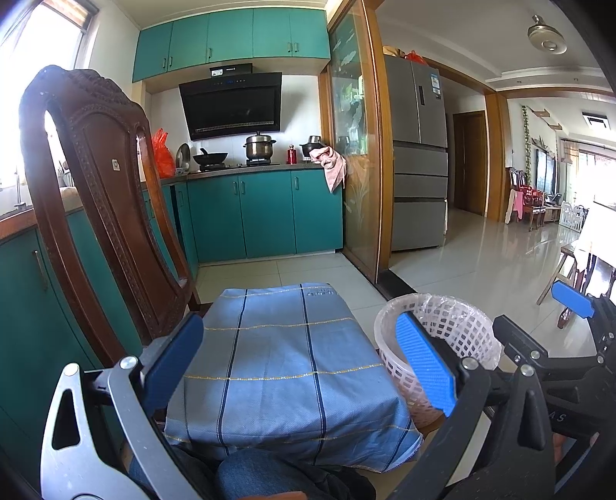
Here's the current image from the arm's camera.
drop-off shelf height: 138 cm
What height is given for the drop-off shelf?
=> The drop-off shelf height is given as 138 cm.
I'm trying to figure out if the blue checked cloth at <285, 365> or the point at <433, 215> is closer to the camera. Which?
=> the blue checked cloth at <285, 365>
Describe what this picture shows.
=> Blue-padded gripper jaws are in front of a cloth-covered surface, a carved wooden chair back and a white basket, with green cabinets, a stove and a grey fridge behind them.
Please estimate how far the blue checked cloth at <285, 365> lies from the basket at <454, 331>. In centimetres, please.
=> 41.5cm
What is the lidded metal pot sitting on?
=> The pot is sitting on a stove burner on the counter.
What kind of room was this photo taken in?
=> It was taken in a home kitchen that opens onto another room.
